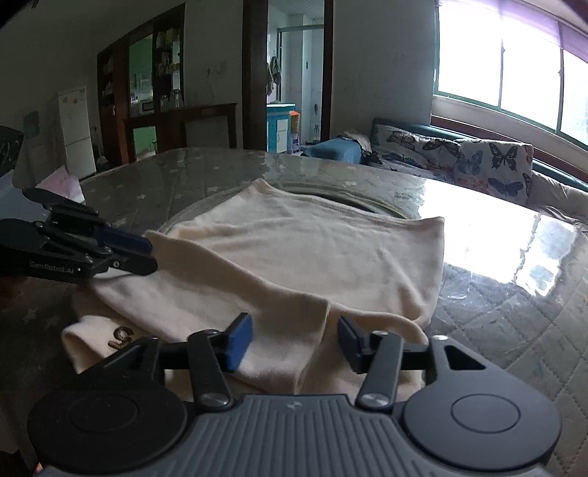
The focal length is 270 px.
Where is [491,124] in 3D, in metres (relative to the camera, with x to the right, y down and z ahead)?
(1.697, -1.155, 1.728)

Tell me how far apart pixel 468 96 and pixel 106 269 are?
2.817 metres

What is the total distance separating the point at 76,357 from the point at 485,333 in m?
0.299

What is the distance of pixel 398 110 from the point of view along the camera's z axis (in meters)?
1.691

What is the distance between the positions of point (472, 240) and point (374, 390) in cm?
33.0

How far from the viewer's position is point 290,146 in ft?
11.426

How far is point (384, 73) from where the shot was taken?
159.5cm

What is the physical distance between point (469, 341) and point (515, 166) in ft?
5.778

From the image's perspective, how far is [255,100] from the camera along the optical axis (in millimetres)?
2220

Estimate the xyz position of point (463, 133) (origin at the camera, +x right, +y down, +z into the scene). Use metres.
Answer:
(1.283, -0.949, 1.662)

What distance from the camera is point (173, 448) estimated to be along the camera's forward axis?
42mm

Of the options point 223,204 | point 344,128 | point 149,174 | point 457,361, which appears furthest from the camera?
point 344,128

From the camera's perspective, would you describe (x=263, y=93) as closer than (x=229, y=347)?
No

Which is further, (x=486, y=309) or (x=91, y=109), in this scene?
(x=91, y=109)

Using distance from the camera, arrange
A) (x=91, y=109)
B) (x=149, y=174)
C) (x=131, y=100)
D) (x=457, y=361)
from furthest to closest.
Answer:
(x=131, y=100), (x=91, y=109), (x=149, y=174), (x=457, y=361)

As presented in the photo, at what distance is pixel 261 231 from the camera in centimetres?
31.4

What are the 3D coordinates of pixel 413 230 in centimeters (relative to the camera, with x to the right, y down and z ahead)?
(14.5, -3.2, 31.7)

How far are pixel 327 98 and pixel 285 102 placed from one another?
2278mm

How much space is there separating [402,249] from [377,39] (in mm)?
2037

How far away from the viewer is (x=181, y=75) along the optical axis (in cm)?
226.6

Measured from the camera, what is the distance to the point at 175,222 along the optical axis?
330mm

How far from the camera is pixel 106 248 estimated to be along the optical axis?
0.589 ft

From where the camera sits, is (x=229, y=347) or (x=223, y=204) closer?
(x=229, y=347)
